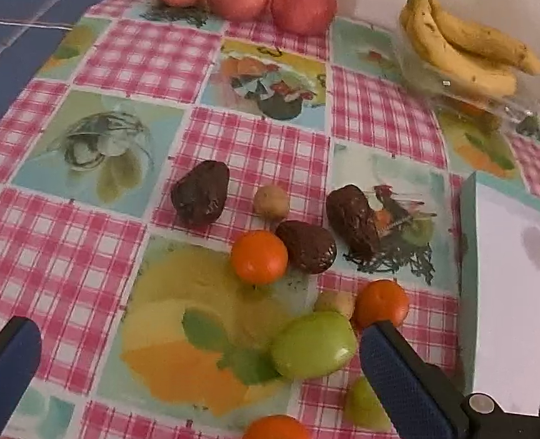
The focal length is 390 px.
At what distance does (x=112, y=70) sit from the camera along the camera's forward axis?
12.85 inches

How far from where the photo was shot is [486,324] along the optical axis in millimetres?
269

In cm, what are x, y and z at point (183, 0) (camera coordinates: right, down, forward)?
(-9.3, -26.1, 39.6)

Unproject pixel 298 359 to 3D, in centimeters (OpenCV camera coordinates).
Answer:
(1.8, 7.8, 20.5)

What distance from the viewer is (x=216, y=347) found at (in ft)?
0.738

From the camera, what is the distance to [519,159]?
1.282 feet

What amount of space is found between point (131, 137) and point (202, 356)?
182mm

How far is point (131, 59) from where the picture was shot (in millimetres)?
338

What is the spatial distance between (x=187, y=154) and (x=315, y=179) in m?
0.104

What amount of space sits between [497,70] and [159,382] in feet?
1.485

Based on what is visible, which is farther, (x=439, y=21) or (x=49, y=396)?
(x=439, y=21)

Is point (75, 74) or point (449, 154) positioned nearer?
point (75, 74)

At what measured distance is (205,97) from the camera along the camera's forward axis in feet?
1.075

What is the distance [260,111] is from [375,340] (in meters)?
0.266

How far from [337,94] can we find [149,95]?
7.19 inches

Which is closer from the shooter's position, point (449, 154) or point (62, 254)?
point (62, 254)

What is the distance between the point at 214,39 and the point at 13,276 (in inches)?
12.14

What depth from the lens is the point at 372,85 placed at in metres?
0.394

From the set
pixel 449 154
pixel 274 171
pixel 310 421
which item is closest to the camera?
pixel 310 421

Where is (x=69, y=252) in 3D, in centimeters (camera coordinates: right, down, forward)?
(-13.3, 2.4, 23.2)

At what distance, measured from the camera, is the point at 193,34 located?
0.377 metres

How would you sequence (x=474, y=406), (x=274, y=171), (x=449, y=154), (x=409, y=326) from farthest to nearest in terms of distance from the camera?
(x=449, y=154) → (x=274, y=171) → (x=409, y=326) → (x=474, y=406)

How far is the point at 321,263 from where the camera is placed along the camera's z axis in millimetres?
245
